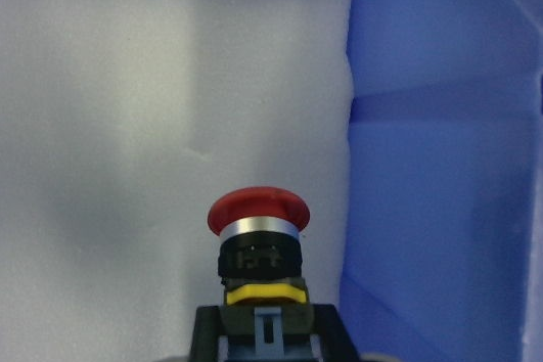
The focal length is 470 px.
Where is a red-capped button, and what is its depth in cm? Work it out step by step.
Location: (256, 200)
Opposite edges: (209, 212), (306, 206)
Span in pixels = √((306 - 209)² + (212 - 206)²) = 97 px
Real span ≈ 3.5 cm
Distance = focal length × real span / span in pixels = 470 × 3.5 / 97 = 17.0 cm
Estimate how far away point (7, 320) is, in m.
0.215
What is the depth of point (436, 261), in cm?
16.7
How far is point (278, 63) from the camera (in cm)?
22.4
